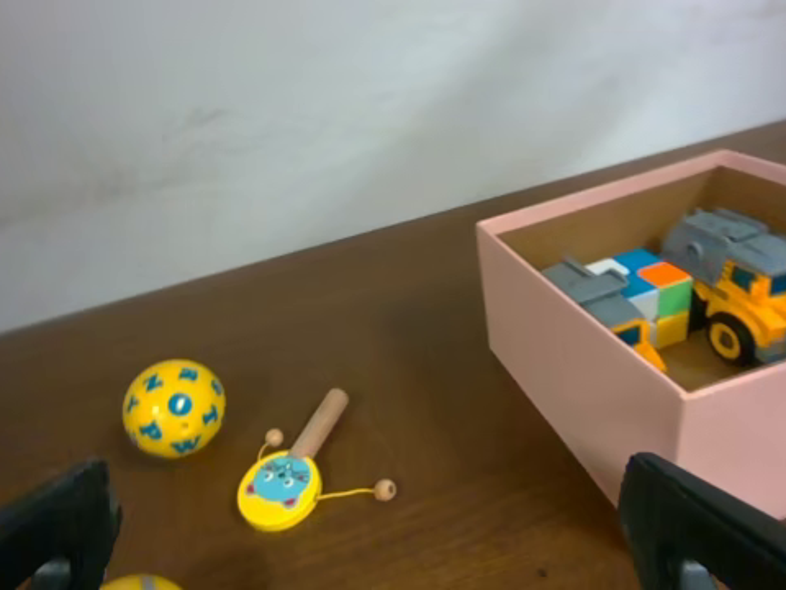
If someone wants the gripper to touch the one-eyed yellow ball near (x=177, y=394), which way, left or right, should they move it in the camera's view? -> left
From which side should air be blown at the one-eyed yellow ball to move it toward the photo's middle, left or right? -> left
